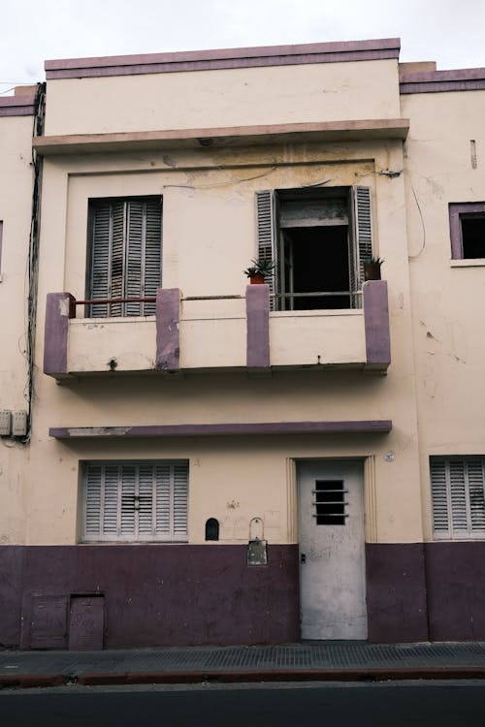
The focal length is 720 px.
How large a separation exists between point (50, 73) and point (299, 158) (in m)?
4.38

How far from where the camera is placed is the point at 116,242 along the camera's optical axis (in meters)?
11.6

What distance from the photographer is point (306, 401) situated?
10594mm

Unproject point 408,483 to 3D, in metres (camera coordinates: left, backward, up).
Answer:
(-2.38, -10.32, -1.72)

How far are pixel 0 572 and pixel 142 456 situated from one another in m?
2.70

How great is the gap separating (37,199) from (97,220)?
0.98m

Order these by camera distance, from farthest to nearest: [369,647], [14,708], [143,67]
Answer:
[143,67], [369,647], [14,708]

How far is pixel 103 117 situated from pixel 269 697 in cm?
887

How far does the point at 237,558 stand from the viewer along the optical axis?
10367mm

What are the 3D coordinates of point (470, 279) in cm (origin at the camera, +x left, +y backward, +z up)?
(-342, -1078, 125)

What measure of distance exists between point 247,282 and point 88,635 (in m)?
5.68

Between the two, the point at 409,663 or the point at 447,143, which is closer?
the point at 409,663

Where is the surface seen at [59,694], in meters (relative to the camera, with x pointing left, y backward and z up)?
(2.15, -8.48, -3.90)

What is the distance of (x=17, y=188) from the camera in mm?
11562

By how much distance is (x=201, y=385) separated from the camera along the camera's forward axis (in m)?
10.7

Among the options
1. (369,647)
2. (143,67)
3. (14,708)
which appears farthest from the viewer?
(143,67)

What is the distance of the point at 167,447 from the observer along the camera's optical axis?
1080 centimetres

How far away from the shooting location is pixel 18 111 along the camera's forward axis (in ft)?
38.7

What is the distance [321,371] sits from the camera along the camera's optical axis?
10570mm

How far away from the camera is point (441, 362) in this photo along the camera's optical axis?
10633 millimetres

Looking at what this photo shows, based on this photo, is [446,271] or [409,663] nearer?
[409,663]

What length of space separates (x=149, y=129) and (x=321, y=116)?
2.74m
